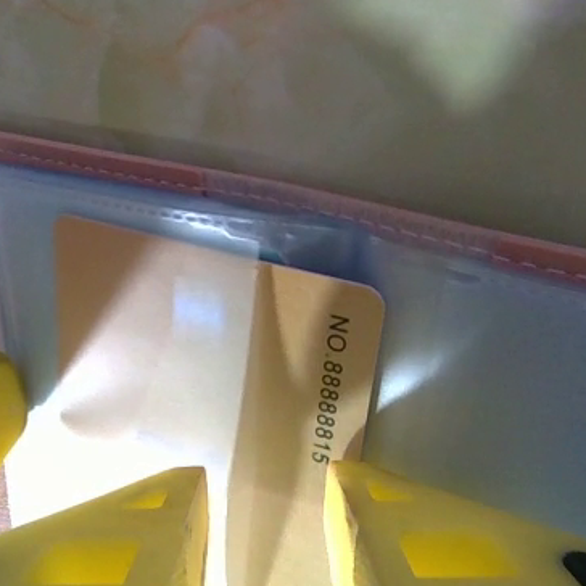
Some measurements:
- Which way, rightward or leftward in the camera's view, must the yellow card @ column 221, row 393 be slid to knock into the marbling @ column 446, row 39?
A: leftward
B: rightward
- B: rightward
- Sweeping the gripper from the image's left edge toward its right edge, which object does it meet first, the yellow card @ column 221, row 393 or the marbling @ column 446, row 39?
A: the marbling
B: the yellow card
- B: the yellow card
